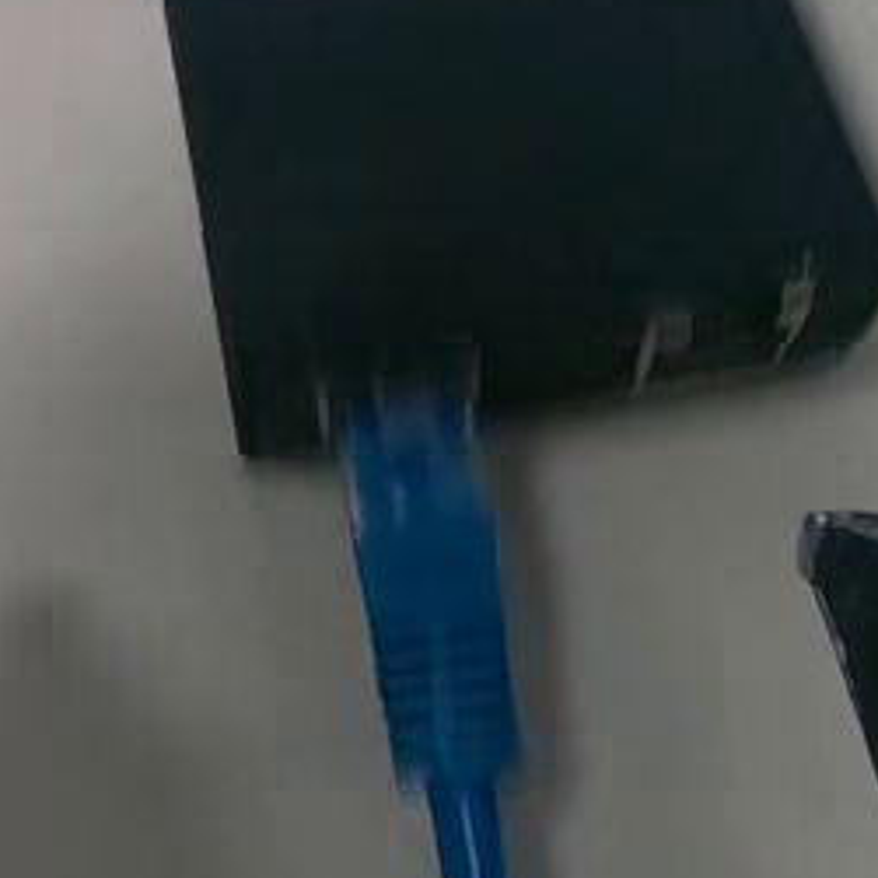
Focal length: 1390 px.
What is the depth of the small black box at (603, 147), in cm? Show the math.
Actual size ≈ 5.3 cm
Opposite edges: (202, 218), (833, 108)
Size in the image = √((833 - 202)² + (218 - 108)²) = 641 px
Depth = focal length · actual size / size in the image = 1390 · 5.3 / 641 = 11.5 cm
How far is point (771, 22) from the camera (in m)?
0.12
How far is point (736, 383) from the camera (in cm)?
12.1
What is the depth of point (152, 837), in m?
0.11
